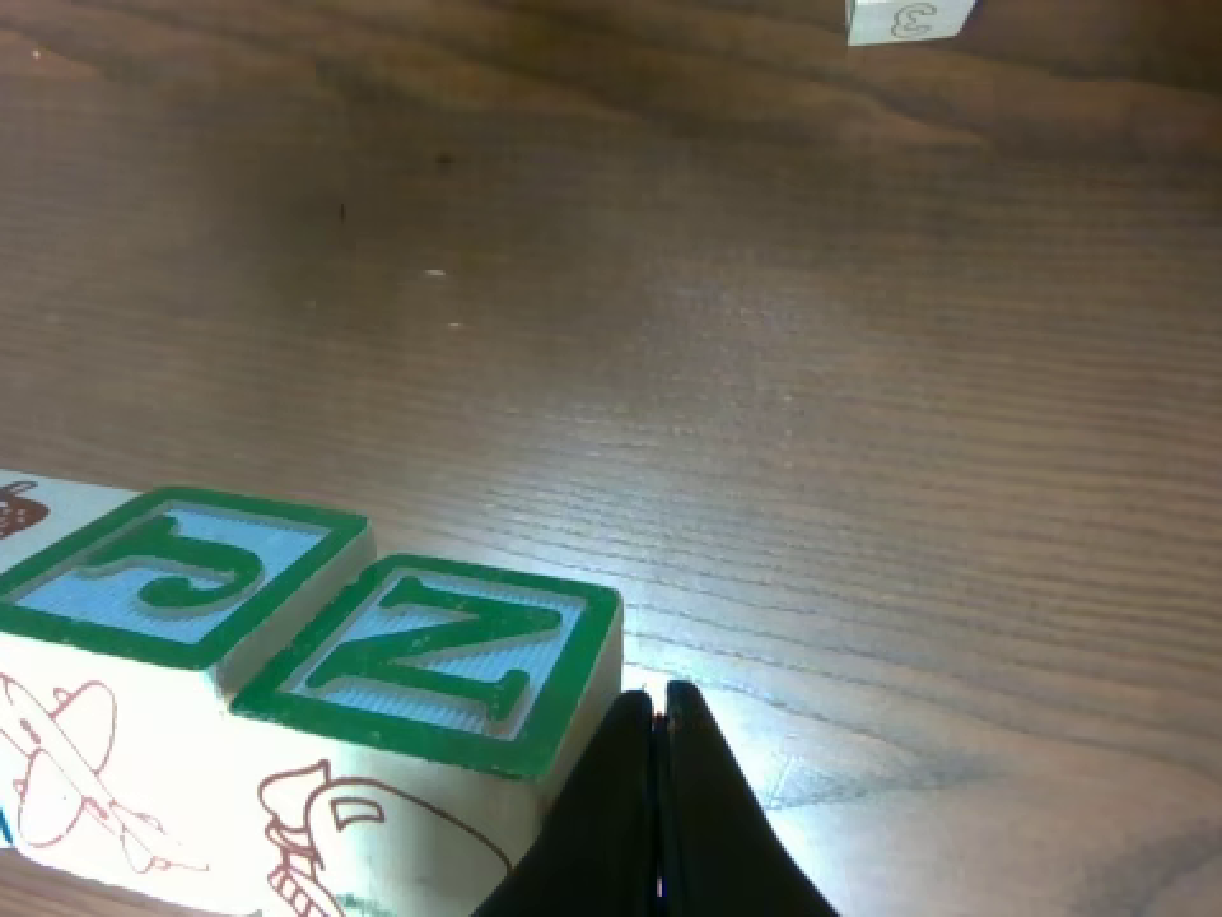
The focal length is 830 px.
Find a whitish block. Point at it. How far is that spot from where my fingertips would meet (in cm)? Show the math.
Where the fingertips would meet: pixel (632, 758), depth ≈ 9.5 cm
Whitish block: pixel (108, 645), depth ≈ 8.4 cm
Forward = object depth − fingertip depth = 8.4 − 9.5 = -1.1 cm
Right of the fingertips ≈ -5.4 cm
Down from the fingertips ≈ -1.5 cm
Straight-line distance = √(forward² + right² + down²) = √((-1.1)² + (-5.4)² + (-1.5)²) = 5.7 cm
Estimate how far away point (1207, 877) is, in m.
0.234
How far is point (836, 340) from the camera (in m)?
0.241
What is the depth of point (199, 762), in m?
0.085
